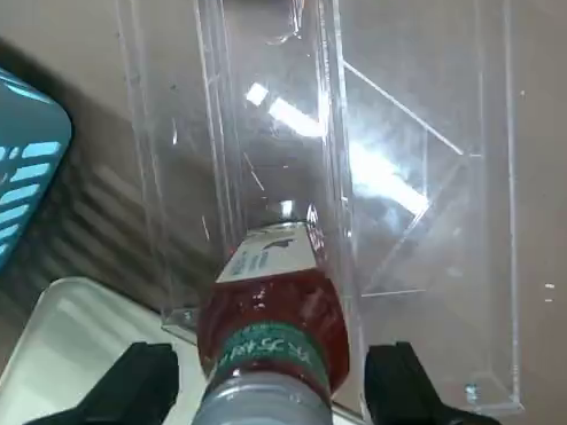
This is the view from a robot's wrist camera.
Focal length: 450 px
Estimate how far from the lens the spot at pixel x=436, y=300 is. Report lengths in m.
about 0.385 m
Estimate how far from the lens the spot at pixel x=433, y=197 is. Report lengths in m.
about 0.373 m
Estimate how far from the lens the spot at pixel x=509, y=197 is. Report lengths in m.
about 0.371 m
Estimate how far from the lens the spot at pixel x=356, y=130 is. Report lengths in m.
about 0.367 m
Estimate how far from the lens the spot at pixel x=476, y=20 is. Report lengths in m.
about 0.351 m
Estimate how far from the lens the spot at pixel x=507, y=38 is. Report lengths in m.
about 0.352 m
